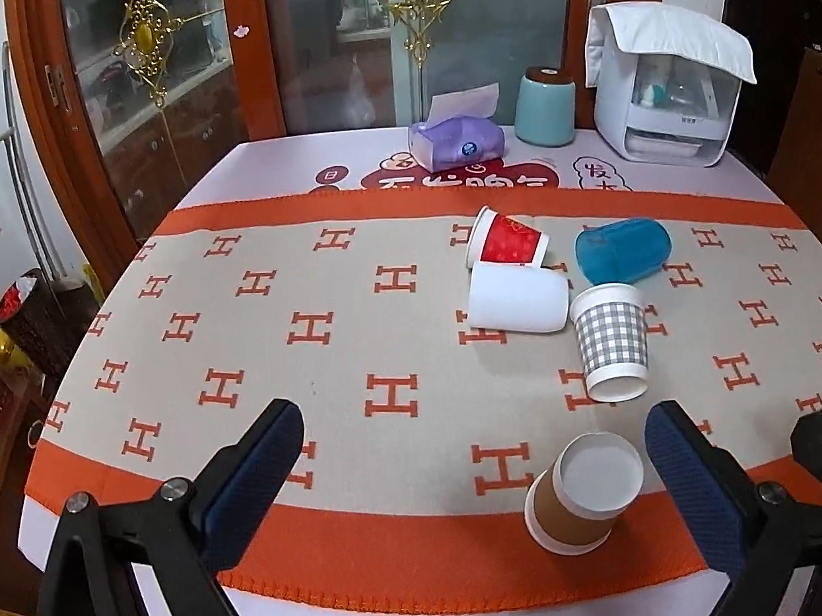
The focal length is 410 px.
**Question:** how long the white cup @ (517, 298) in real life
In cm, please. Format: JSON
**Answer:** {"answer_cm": 9.1}

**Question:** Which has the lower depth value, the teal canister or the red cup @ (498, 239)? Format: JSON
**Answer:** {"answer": "red cup"}

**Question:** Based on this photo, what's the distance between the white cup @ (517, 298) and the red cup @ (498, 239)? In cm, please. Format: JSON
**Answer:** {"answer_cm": 7.9}

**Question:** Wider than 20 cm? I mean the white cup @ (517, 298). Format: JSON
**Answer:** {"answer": false}

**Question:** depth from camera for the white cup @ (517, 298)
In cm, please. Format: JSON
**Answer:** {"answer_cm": 36.7}

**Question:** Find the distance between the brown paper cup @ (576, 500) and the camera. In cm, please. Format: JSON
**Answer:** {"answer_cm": 20.3}

